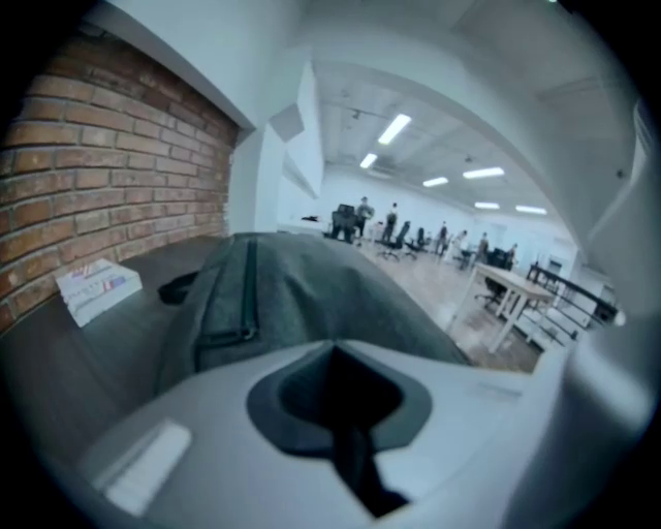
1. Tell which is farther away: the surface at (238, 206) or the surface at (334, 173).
The surface at (334, 173)
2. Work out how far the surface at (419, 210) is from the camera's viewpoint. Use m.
About 5.15 m
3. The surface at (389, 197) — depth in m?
About 5.12 m
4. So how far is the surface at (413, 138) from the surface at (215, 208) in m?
About 4.37 m
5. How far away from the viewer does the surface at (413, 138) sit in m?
About 2.88 m
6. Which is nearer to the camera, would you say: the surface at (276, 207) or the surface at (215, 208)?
The surface at (215, 208)
